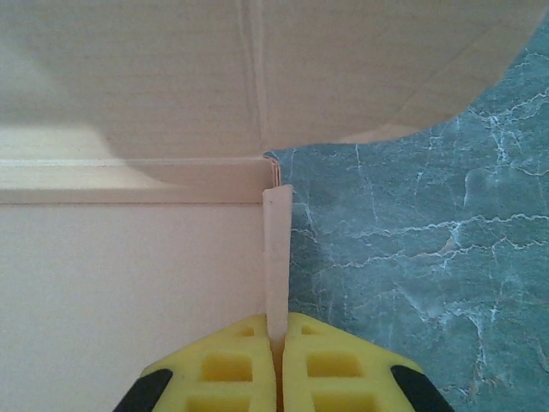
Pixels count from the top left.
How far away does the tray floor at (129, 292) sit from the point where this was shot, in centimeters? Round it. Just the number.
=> 12
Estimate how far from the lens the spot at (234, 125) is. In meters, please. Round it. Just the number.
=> 0.13
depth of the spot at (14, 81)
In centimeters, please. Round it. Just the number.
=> 13
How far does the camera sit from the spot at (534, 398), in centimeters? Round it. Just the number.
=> 11
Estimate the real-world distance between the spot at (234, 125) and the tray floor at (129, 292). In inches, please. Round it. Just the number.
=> 3
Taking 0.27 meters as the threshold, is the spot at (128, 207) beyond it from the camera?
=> No.
